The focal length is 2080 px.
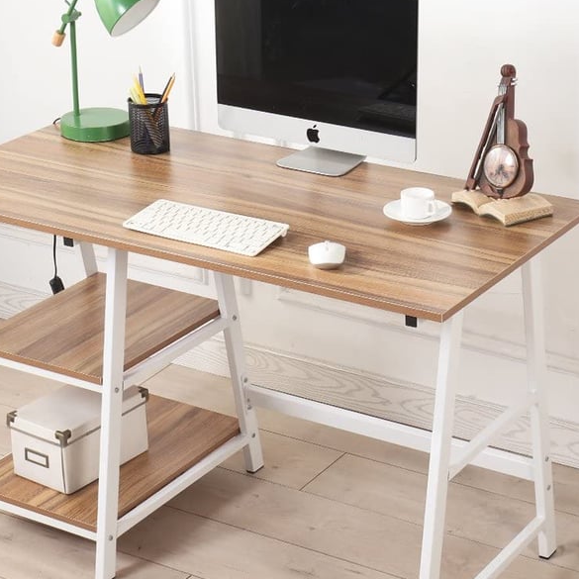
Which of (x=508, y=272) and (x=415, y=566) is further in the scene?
(x=415, y=566)

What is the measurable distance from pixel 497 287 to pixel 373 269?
1270 millimetres

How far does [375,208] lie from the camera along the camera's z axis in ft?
13.0

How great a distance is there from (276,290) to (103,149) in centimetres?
94

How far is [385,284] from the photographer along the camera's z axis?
345cm

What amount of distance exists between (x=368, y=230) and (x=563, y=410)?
1180mm

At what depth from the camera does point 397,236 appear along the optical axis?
376 cm

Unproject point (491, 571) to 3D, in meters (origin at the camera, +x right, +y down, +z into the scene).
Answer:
(0.39, 0.54, 4.02)

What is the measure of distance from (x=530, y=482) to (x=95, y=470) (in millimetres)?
1053

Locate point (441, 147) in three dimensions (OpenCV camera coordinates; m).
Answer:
(0.34, -0.32, 4.69)

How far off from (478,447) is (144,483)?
855 mm

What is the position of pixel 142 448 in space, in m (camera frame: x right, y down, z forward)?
(-0.32, 0.35, 4.52)

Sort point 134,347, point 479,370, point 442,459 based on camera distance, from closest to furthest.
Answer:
1. point 442,459
2. point 134,347
3. point 479,370

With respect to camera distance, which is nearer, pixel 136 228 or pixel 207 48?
pixel 136 228

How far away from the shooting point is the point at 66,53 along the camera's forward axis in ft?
18.1

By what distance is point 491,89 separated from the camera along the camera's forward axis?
4.53 m

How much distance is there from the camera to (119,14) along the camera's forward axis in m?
4.09

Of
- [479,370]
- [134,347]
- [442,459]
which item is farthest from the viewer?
[479,370]

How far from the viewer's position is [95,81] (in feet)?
18.0

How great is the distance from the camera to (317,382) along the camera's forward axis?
5315 millimetres

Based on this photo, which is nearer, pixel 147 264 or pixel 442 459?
pixel 442 459

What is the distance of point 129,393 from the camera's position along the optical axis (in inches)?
174

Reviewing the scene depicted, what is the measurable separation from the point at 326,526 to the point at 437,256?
110 cm
